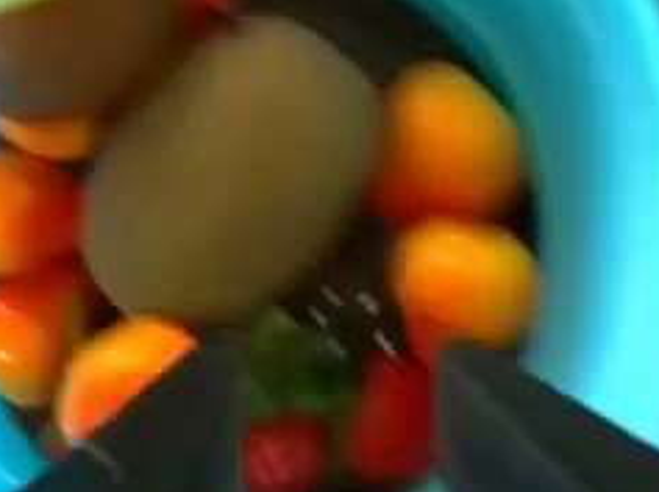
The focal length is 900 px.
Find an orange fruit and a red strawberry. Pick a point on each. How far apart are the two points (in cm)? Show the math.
Orange fruit: pixel (134, 348), depth ≈ 17.7 cm
Red strawberry: pixel (390, 440), depth ≈ 18.7 cm
Difference across the image ≈ 5.6 cm
Depth difference = 18.7 - 17.7 = 1.0 cm
Distance = sqrt(difference across the image^2 + depth difference^2) = sqrt(5.6^2 + 1.0^2) = 5.7 cm
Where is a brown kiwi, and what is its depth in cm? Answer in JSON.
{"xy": [57, 29], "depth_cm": 16.3}
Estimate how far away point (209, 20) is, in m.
0.183
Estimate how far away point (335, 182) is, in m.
0.179
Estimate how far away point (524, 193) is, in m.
0.188
